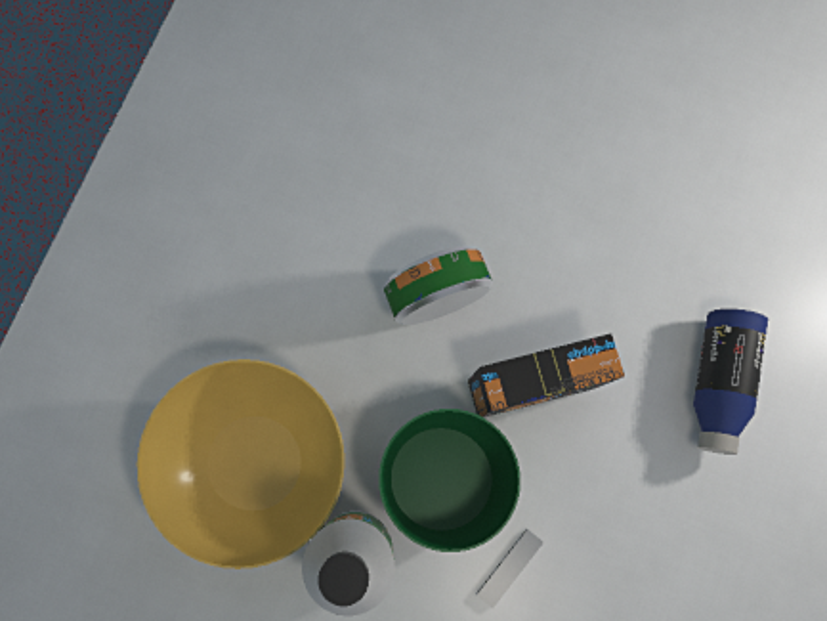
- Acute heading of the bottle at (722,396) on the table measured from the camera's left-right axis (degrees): 78 deg
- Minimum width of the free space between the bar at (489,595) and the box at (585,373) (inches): 3.9 inches
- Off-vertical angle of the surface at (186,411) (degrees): 36 deg
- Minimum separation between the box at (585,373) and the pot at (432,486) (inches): 0.3 inches
